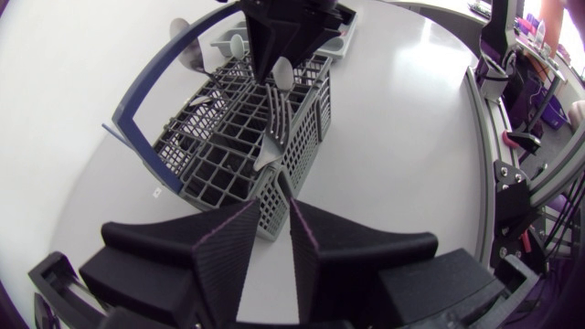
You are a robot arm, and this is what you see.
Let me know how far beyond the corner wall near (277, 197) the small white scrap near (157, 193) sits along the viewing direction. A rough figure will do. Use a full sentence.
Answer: The range offset of the small white scrap near (157, 193) beyond the corner wall near (277, 197) is 12 cm.
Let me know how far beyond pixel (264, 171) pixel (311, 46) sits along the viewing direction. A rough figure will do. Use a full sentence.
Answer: The range offset of pixel (311, 46) beyond pixel (264, 171) is 3 cm.
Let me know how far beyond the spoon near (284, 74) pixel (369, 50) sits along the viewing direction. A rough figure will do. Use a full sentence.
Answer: The range offset of pixel (369, 50) beyond the spoon near (284, 74) is 24 cm.
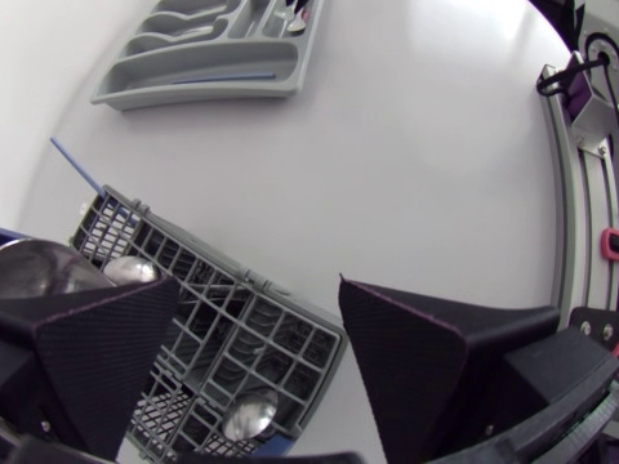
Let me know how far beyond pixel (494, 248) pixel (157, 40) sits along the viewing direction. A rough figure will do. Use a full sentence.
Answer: The range offset of pixel (157, 40) beyond pixel (494, 248) is 14 cm.
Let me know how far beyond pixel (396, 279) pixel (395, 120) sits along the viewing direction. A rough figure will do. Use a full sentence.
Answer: The range offset of pixel (395, 120) beyond pixel (396, 279) is 4 cm.
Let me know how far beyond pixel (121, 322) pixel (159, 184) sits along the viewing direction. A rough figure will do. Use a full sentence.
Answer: The range offset of pixel (159, 184) beyond pixel (121, 322) is 27 cm.
